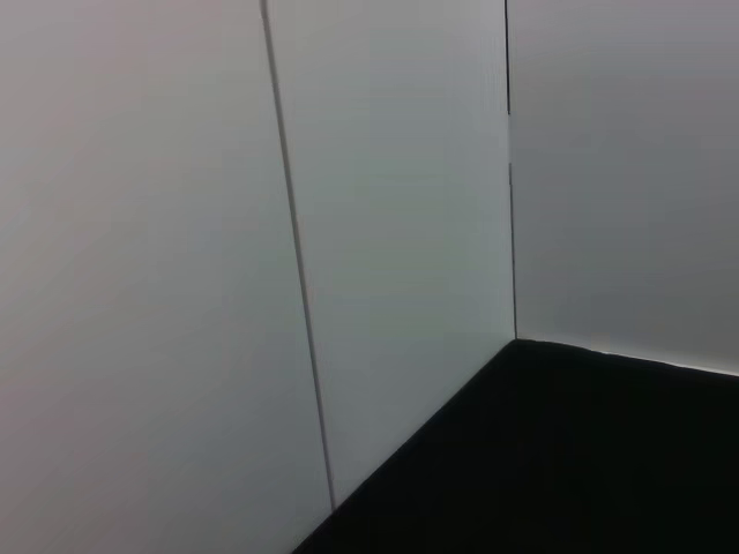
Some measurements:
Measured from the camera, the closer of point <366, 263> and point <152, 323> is point <152, 323>.
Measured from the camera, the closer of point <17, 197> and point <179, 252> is point <17, 197>.
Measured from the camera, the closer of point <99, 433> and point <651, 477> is point <99, 433>.
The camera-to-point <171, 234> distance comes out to 43.9 cm.
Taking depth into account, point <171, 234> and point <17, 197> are 9.9 cm apart.
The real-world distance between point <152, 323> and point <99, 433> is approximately 7.1 cm.
